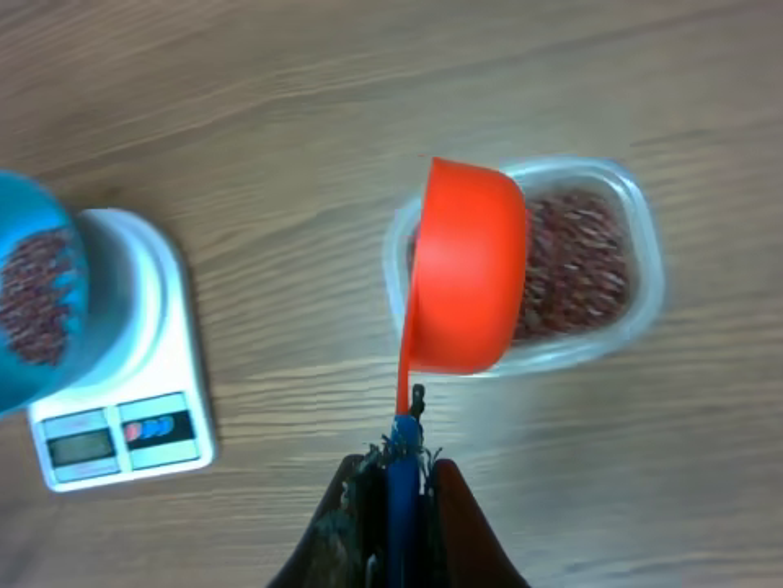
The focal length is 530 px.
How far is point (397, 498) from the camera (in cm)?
7.7
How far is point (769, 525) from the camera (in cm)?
34.1
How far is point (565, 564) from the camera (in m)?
0.36
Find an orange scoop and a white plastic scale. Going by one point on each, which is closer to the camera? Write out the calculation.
Orange scoop: pixel (470, 253), depth ≈ 13.0 cm
White plastic scale: pixel (121, 427), depth ≈ 42.1 cm
Comparison: 13.0 < 42.1
Closer to the camera: orange scoop
